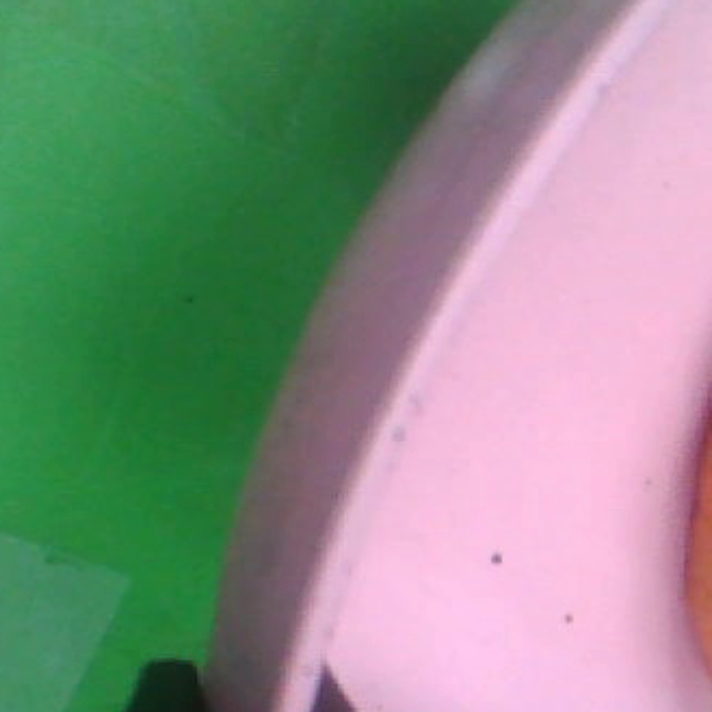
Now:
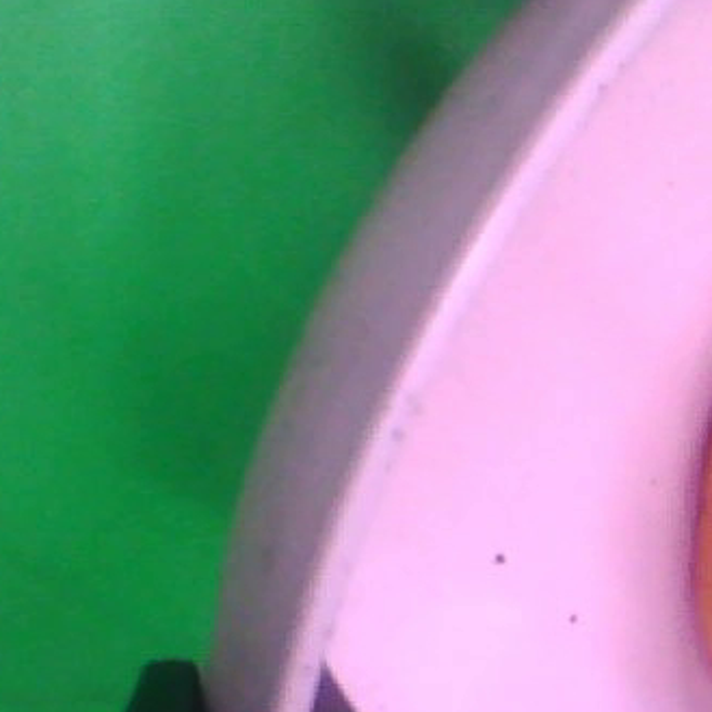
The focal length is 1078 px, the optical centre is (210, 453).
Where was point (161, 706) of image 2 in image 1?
on the gripper
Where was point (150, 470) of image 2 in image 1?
hidden
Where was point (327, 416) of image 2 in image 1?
moved
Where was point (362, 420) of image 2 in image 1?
moved
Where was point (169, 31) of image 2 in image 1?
out of view
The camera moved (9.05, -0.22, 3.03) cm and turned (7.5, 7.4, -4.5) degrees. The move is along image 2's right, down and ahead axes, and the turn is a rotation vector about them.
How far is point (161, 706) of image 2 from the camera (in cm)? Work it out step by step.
In image 1: it moves with the camera, so can't triangulate
Depth by eye ≈ 10.3 cm
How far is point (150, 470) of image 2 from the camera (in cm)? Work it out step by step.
In image 1: hidden, so can't triangulate
Depth by eye ≈ 24.0 cm
